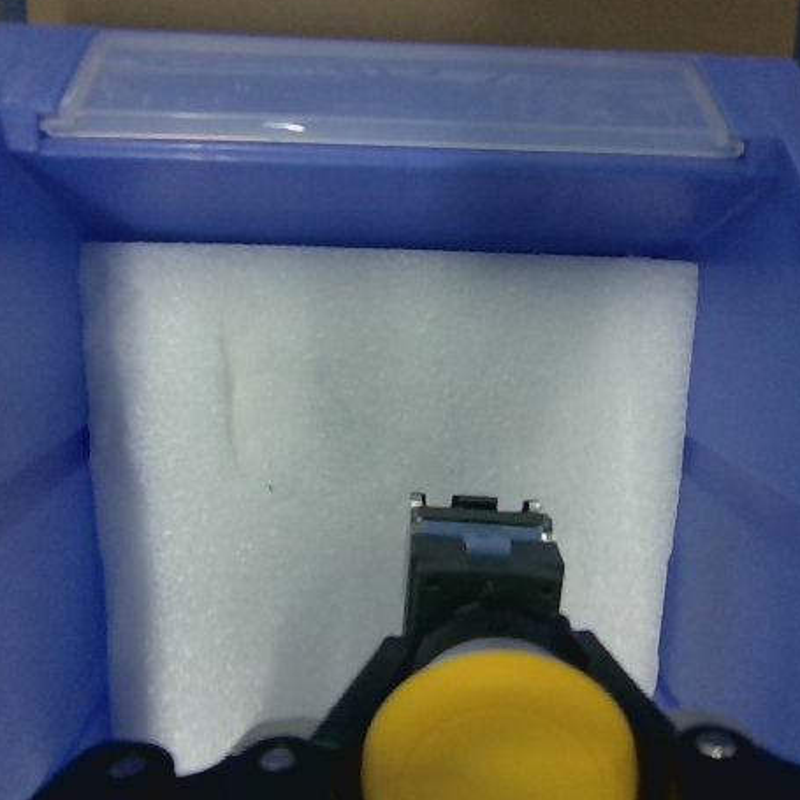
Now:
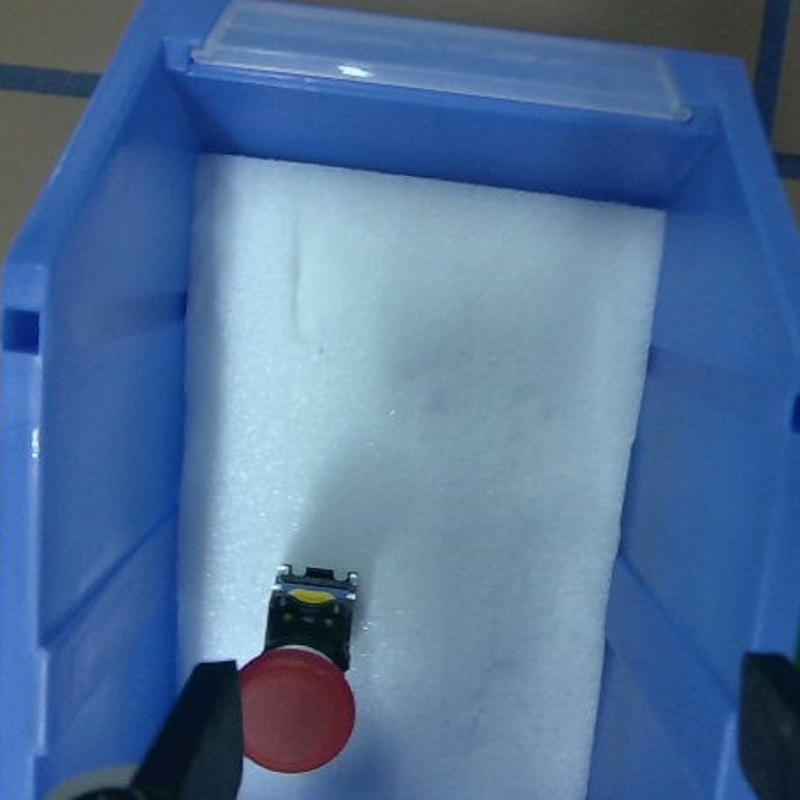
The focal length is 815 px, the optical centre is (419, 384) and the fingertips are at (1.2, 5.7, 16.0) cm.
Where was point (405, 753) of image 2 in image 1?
out of view
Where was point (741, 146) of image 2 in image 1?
out of view
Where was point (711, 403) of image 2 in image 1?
[794, 552]
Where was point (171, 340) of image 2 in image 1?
[73, 494]
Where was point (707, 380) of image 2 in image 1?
[788, 519]
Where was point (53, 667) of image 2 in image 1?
out of view
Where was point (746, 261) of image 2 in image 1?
out of view
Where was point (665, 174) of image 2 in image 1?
[700, 220]
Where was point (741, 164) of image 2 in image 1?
out of view
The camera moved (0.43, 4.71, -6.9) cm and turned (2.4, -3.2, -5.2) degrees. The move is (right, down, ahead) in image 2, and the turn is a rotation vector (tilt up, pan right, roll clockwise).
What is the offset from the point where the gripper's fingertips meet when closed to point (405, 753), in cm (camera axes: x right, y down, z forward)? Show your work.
In image 1: out of view, so can't triangulate
Depth by eye ≈ 32.3 cm
Right of the camera = (x − centre x) × depth / focal length = (405 − 419) × 32.3 / 815 = -0.6 cm
Down from the camera = (y − centre y) × depth / focal length = (753 − 384) × 32.3 / 815 = 14.6 cm
From the fingertips = (right, down, depth) − fingertips = (-0.6, 14.6, 32.3) − (1.2, 5.7, 16.0) = (-1.8, 8.9, 16.3) cm
Between the fingers? no
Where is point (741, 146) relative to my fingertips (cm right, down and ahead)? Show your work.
In image 1: out of view, so can't triangulate
Depth by eye ≈ 24.7 cm
Right of the camera = (x − centre x) × depth / focal length = (741 − 419) × 24.7 / 815 = 9.8 cm
Down from the camera = (y − centre y) × depth / focal length = (146 − 384) × 24.7 / 815 = -7.2 cm
From the fingertips = (right, down, depth) − fingertips = (9.8, -7.2, 24.7) − (1.2, 5.7, 16.0) = (8.6, -12.9, 8.7) cm
Between the fingers? no
